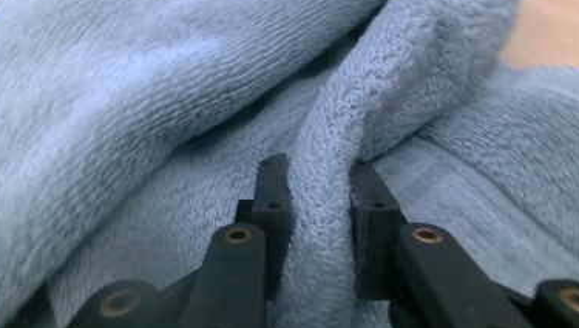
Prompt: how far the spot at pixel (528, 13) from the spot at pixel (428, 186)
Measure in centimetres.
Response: 10.7 cm

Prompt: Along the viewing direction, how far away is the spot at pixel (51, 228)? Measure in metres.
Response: 0.091 m

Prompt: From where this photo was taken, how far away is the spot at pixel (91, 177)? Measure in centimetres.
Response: 9.4 cm

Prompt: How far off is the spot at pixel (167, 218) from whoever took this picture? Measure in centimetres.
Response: 11.2 cm

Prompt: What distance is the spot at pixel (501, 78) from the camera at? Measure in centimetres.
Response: 13.1 cm

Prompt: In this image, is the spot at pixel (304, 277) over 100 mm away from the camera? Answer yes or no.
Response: No

